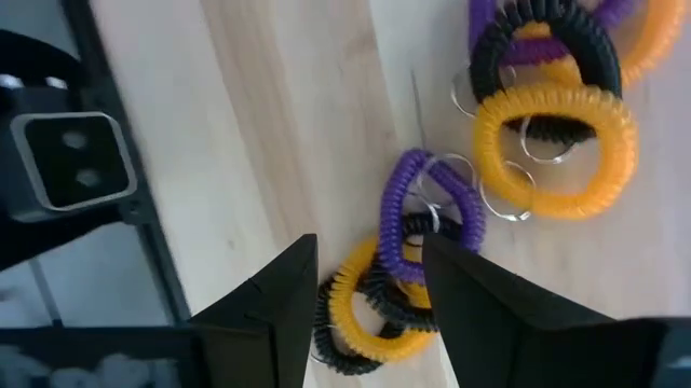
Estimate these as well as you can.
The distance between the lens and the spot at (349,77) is 14.9 centimetres.
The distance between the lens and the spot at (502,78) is 12.5 centimetres.
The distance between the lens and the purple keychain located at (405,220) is 14.9 centimetres.
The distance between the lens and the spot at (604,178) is 11.4 centimetres.
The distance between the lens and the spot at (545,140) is 12.8 centimetres.
